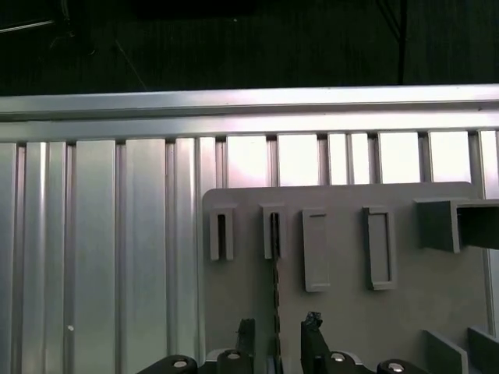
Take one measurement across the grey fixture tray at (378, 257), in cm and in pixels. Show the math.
True span ≈ 21.2 cm
Opposite edges: (204, 282), (485, 274)
Span in the image = √((485 − 204)² + (282 − 274)²) = 281 px
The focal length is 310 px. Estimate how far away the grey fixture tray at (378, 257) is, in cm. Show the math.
Depth = focal length × true span / span in the image = 310 × 21.2 / 281 = 23.4 cm
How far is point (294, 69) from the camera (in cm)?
107.1
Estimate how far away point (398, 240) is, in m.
0.23
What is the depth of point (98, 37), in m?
1.07
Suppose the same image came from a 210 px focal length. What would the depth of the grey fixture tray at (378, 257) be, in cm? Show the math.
Depth = focal length × true span / span in the image = 210 × 21.2 / 281 = 15.8 cm
